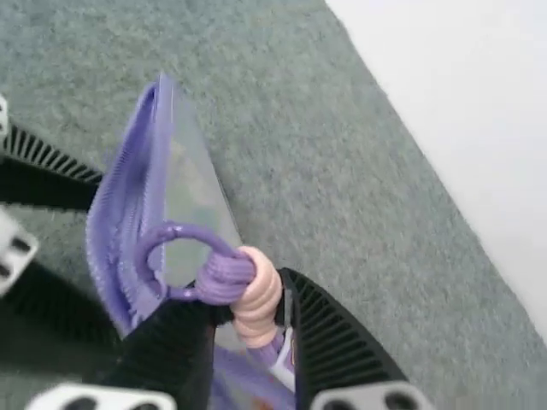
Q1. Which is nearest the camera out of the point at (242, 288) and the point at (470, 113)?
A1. the point at (242, 288)

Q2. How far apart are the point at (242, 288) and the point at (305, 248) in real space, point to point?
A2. roughly 0.266 metres

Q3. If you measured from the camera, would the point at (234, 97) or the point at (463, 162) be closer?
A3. the point at (234, 97)

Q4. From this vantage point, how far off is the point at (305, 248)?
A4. roughly 0.367 metres

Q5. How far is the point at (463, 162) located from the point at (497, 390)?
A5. roughly 0.253 metres

